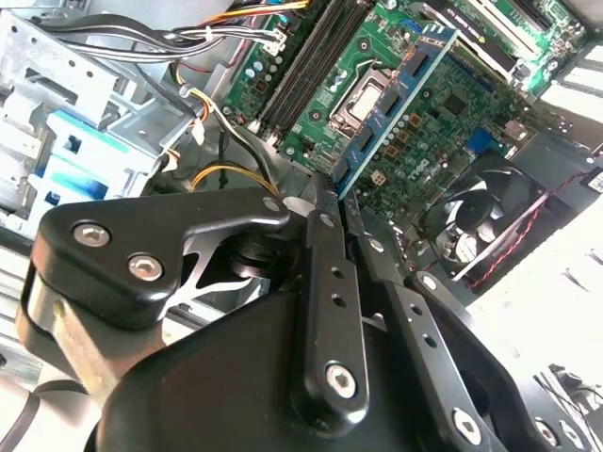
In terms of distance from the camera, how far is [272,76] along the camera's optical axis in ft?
1.114

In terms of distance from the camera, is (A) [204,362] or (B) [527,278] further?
(B) [527,278]

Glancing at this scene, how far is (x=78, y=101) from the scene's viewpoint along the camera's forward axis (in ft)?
0.694

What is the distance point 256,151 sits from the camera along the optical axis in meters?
0.379

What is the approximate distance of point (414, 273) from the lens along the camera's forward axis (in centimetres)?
12.0

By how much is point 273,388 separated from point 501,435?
0.056 metres

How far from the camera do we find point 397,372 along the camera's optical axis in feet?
0.267

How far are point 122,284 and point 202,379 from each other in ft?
0.075

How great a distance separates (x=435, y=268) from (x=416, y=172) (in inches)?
4.32

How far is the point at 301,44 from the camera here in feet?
1.073

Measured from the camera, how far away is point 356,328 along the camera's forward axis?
8.0 centimetres

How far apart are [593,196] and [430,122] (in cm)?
16.4

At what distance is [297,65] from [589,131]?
239mm

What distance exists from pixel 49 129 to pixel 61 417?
0.342 m

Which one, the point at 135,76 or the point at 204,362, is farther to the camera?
the point at 135,76

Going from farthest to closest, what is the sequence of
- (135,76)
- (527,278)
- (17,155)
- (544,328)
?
1. (544,328)
2. (135,76)
3. (527,278)
4. (17,155)

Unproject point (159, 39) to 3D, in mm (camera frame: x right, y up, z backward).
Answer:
(-99, 129, -260)

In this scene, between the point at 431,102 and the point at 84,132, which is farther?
the point at 431,102

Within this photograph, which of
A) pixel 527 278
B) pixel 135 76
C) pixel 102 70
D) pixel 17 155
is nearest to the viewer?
pixel 102 70

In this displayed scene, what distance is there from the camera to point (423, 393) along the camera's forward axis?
0.232ft

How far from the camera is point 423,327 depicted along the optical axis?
3.46 inches

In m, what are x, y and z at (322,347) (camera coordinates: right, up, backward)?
(0.004, -0.024, -0.071)

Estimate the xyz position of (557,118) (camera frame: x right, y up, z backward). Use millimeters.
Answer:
(214, 87, -307)
